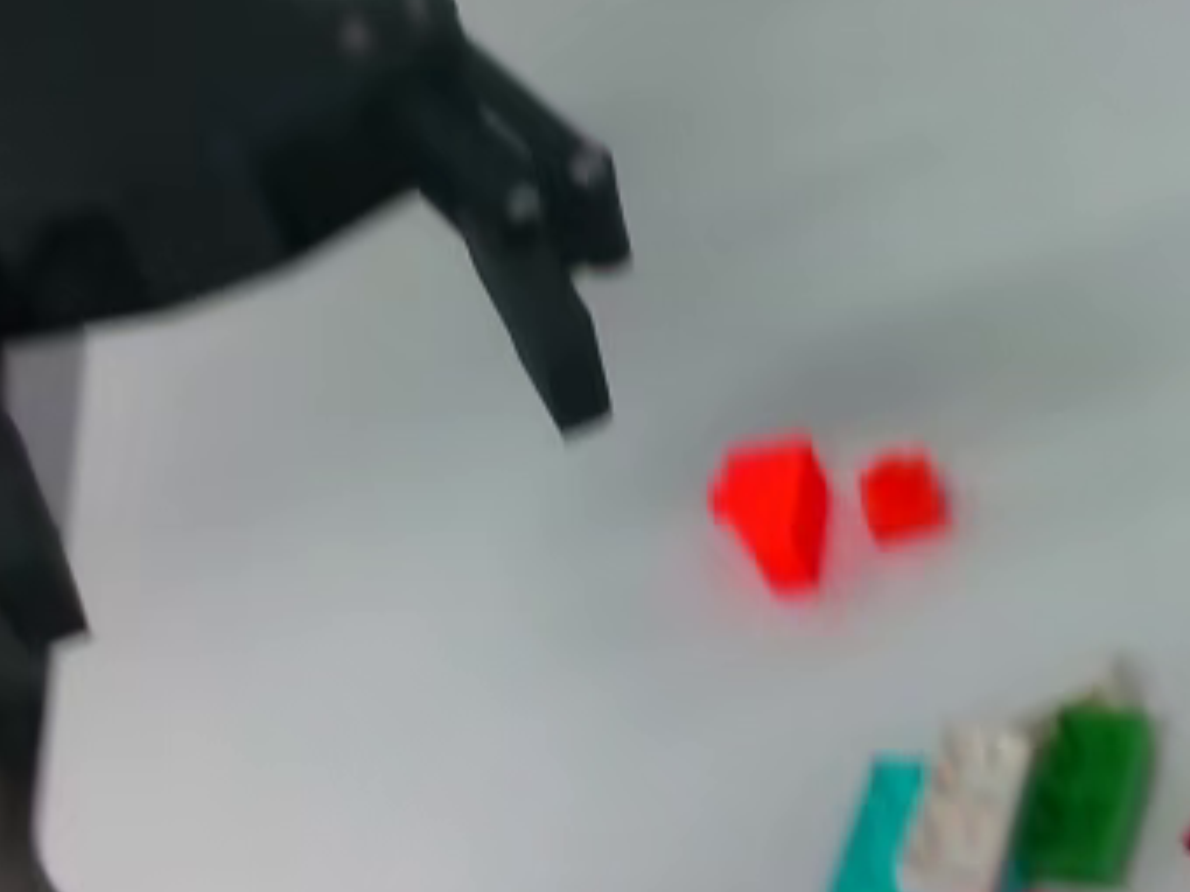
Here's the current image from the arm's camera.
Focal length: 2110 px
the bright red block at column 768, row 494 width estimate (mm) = 23
